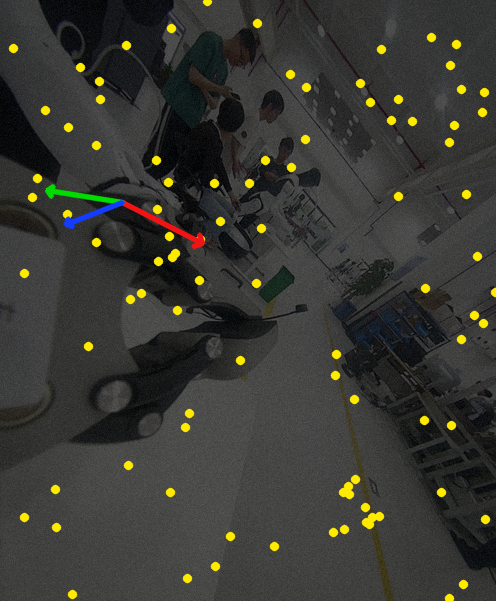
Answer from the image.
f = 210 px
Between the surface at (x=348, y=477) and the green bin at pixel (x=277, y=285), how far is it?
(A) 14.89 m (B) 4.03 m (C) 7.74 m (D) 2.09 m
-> D
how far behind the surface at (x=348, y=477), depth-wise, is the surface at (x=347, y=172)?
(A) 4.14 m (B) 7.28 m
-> A
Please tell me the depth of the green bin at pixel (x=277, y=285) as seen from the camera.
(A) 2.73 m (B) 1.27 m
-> A
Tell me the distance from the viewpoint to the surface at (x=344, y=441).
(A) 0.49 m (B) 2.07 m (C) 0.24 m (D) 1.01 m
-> B
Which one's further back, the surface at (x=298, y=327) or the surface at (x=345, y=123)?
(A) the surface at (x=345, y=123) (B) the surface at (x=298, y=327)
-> A
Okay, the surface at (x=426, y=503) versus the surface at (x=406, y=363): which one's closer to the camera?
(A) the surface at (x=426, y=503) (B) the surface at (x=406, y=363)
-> A
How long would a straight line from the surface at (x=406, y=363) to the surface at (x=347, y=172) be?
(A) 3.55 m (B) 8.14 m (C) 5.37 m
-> C
